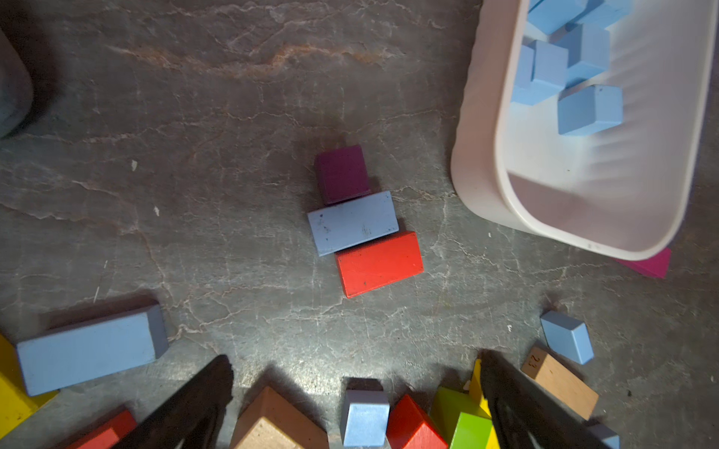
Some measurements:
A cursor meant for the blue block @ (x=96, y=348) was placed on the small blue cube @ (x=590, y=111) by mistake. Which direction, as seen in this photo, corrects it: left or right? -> left
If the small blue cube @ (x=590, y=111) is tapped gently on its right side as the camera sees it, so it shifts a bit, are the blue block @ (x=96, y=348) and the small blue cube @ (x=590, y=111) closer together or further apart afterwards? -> closer together
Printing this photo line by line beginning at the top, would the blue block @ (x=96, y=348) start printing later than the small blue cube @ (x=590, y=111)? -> yes
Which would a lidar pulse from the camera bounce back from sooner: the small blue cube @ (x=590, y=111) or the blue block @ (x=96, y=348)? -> the blue block
